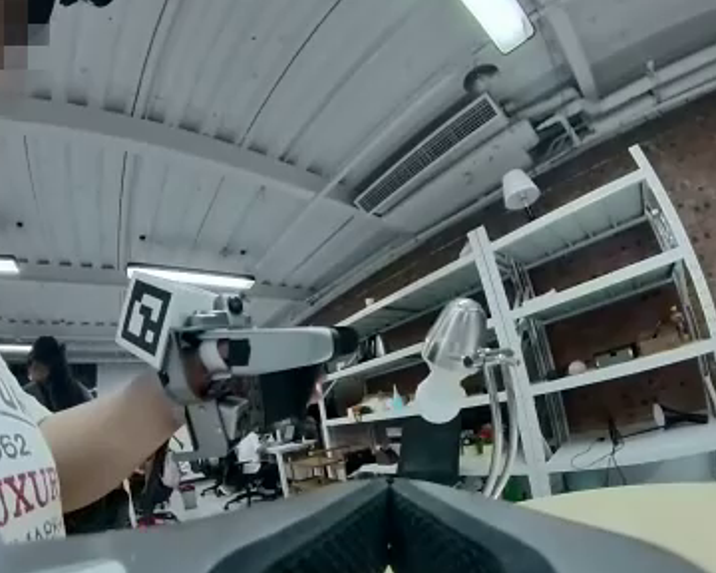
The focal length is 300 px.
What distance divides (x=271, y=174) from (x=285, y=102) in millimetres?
492

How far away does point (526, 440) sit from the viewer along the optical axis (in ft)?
4.099

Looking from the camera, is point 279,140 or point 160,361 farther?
point 279,140

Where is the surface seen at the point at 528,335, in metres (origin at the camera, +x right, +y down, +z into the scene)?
(1.139, 0.304, 1.794)

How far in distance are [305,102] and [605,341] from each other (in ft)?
7.845

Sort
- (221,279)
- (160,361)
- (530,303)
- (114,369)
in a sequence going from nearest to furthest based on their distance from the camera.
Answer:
(160,361) < (530,303) < (221,279) < (114,369)

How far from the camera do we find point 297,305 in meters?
4.464

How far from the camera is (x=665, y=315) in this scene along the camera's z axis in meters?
1.249

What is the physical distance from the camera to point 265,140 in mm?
1954

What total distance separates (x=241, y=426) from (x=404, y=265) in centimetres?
283.1

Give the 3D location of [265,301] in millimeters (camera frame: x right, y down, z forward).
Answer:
(-1392, 203, 4466)

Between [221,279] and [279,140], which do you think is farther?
[221,279]

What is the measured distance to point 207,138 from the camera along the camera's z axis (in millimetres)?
1804

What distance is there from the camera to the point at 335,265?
12.348ft

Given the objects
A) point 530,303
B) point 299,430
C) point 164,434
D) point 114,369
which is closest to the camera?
point 164,434

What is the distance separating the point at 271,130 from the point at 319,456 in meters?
2.715

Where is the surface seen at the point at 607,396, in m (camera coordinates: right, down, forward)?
(1.576, 0.655, 1.424)

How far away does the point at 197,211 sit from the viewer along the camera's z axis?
95.73 inches

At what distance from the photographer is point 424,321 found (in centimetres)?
266.3

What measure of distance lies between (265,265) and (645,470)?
3.763 meters

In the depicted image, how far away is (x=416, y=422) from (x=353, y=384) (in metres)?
1.559

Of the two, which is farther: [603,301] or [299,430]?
[299,430]

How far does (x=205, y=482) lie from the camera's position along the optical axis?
446.4 cm
